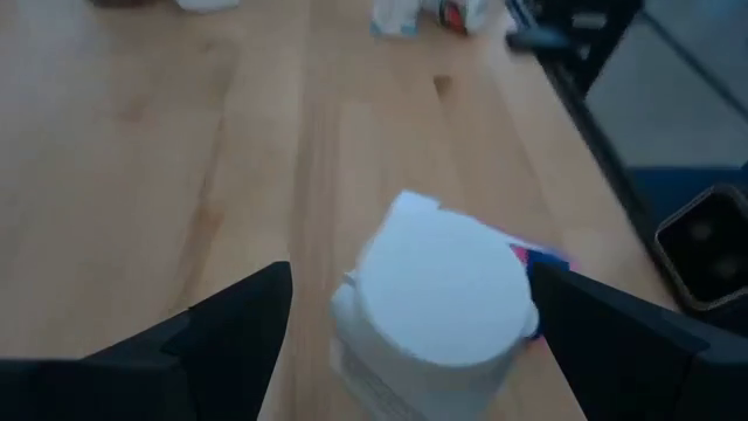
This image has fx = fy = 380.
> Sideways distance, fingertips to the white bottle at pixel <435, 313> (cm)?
0.3 centimeters right
